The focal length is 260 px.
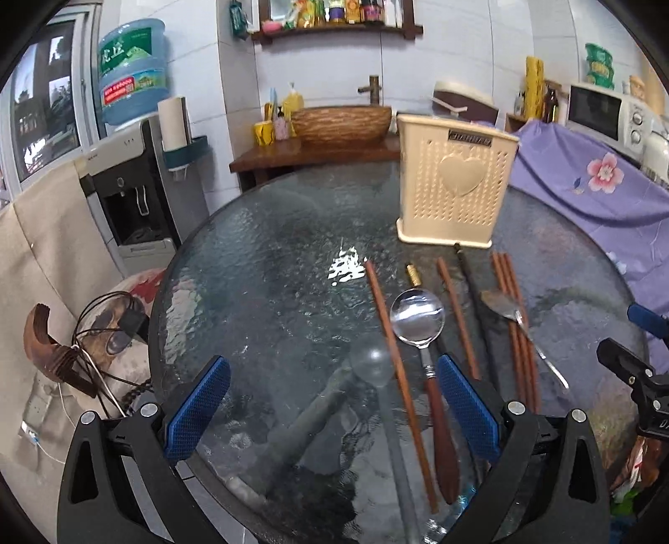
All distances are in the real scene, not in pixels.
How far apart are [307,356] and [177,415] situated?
14.0 cm

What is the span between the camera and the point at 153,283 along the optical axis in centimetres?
44.8

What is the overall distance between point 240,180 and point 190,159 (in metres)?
0.250

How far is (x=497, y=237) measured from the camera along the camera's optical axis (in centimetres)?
32.4

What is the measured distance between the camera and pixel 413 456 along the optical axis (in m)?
0.133

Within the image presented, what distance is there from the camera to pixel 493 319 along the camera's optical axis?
0.213 m

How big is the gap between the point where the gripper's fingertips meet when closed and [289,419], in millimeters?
76

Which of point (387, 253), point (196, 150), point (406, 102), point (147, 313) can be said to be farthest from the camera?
point (406, 102)

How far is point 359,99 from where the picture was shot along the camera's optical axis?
0.980 m

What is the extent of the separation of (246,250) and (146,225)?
67.6 centimetres

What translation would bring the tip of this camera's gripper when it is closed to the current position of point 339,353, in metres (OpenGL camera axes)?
(0.005, -0.023, -0.071)

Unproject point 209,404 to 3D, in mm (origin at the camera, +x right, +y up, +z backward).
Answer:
(-50, -49, -86)

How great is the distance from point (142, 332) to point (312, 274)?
29.3 centimetres

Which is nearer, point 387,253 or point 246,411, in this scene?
point 246,411

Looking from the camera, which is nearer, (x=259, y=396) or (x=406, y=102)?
(x=259, y=396)

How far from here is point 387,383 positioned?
178 mm

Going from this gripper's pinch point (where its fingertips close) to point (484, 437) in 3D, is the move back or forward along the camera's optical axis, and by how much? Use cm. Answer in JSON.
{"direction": "back", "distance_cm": 7.0}

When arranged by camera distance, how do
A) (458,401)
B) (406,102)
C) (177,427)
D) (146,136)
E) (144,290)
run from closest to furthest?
(177,427), (458,401), (144,290), (146,136), (406,102)

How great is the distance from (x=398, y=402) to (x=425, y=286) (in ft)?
0.427

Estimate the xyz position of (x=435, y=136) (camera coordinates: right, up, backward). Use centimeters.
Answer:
(10.5, 15.1, -22.2)

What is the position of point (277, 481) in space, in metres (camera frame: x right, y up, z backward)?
(-0.036, -0.128, -0.125)

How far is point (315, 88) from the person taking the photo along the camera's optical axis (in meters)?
0.949

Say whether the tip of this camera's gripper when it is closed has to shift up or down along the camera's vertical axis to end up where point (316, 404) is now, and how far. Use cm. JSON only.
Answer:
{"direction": "down", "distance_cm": 5.3}

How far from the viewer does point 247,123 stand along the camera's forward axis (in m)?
0.883

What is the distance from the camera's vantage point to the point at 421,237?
12.26 inches

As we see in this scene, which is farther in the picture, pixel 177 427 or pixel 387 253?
pixel 387 253

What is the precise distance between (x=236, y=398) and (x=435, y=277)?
0.227m
